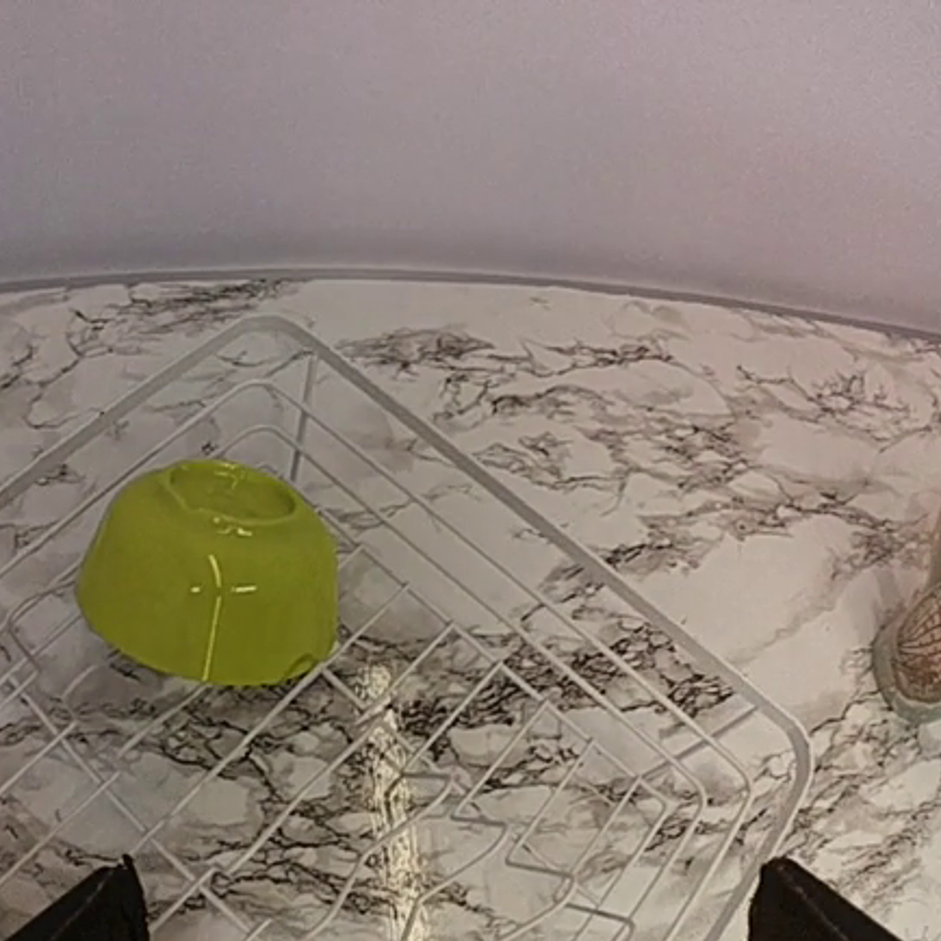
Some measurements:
Sliding the bowl @ (x=211, y=564) straight sideways out of the frame, which way is the shorter trip, right or left?
A. left B. right
=> A
Which way, right or left, is the correct direction to pan the camera to centre the bowl @ (x=211, y=564)?
A. left B. right
=> A
